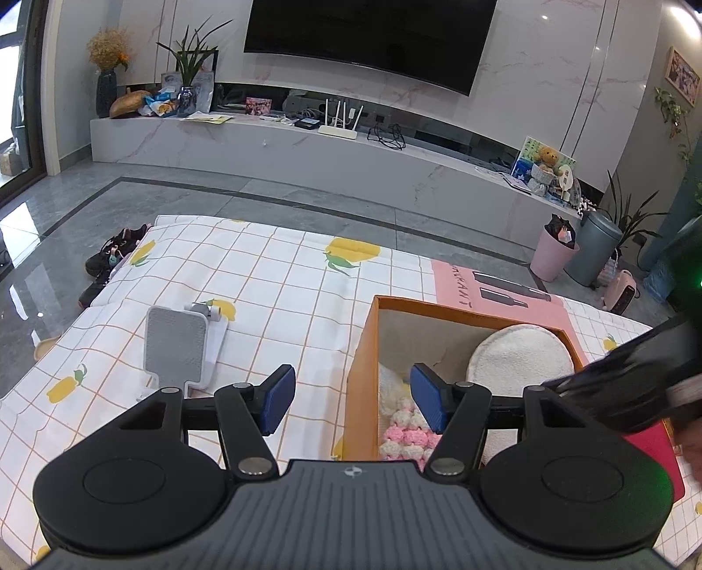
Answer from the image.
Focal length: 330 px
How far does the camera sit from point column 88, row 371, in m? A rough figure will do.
about 0.25 m
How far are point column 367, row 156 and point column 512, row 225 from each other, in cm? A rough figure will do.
about 89 cm
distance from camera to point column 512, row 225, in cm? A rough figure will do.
about 168 cm
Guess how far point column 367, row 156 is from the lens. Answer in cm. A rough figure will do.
about 153 cm
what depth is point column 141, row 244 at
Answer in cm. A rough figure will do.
about 47 cm
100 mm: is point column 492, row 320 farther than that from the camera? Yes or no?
yes
